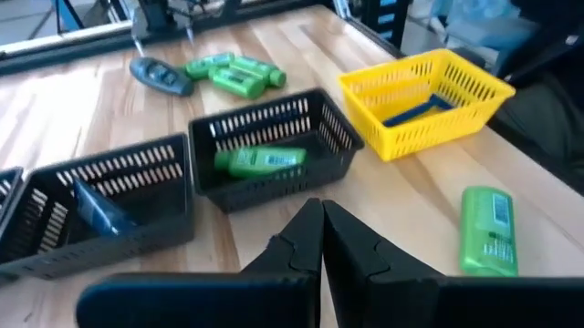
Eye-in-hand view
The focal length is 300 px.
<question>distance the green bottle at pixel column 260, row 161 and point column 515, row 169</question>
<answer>0.265 metres</answer>
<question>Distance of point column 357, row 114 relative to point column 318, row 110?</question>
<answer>0.047 metres</answer>
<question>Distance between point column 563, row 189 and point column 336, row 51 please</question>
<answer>0.386 metres</answer>
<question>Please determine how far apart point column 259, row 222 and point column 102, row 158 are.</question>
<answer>0.175 metres</answer>
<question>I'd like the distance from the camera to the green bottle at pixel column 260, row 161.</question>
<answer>0.310 metres</answer>
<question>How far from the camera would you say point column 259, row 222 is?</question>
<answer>0.289 metres</answer>
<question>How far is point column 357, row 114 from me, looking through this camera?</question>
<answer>0.335 metres</answer>
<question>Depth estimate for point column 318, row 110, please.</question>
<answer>0.353 metres</answer>
